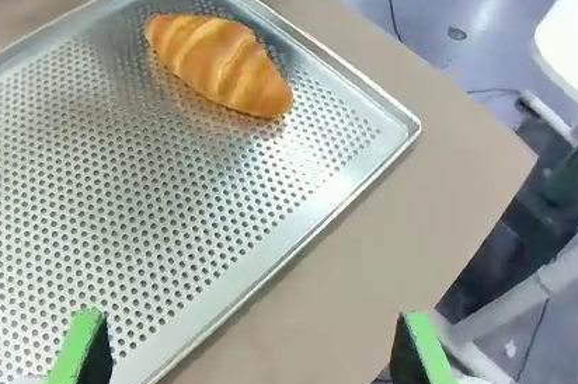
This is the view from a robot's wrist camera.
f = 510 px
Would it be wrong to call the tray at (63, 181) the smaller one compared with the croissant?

yes

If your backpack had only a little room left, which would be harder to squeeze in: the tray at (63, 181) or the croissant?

the tray

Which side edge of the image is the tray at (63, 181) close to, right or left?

left

